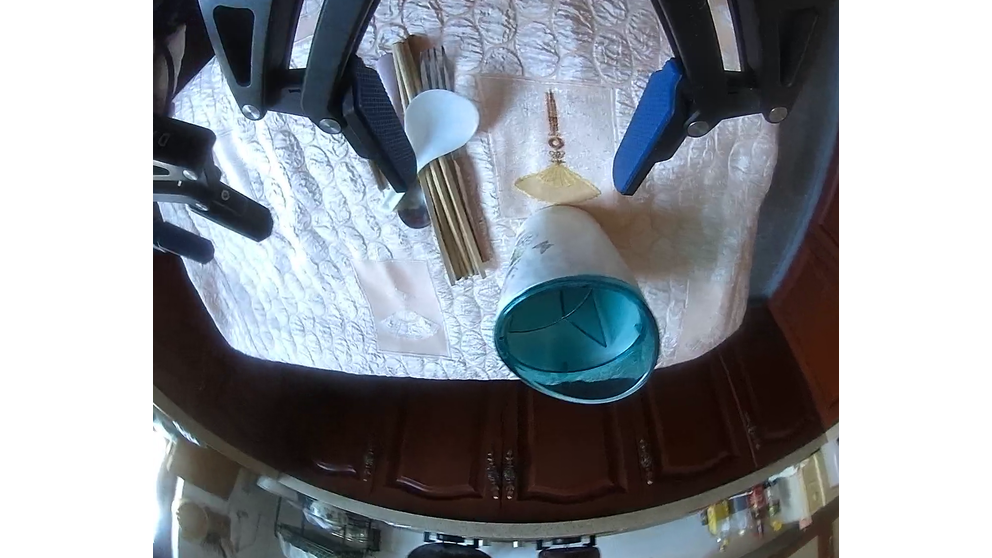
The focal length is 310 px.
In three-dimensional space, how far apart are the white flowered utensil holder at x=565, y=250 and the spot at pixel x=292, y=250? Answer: Roughly 31.4 centimetres.
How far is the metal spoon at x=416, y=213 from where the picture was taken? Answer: Approximately 27.5 centimetres.
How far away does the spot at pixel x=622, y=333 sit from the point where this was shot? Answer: Roughly 22.5 centimetres from the viewpoint.
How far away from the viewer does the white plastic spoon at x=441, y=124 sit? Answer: 21.0 centimetres or so.
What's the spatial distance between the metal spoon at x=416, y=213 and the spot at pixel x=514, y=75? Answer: Around 15.1 centimetres.
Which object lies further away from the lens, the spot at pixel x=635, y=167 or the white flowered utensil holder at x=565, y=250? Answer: The white flowered utensil holder at x=565, y=250 is more distant.
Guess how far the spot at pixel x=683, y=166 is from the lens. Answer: The depth is 21.6 centimetres.
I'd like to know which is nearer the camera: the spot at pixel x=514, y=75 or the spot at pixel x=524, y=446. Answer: The nearer one is the spot at pixel x=514, y=75.
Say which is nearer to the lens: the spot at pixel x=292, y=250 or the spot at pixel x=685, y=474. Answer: The spot at pixel x=292, y=250, it seems.
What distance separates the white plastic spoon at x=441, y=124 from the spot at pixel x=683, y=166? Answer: Roughly 20.6 centimetres.
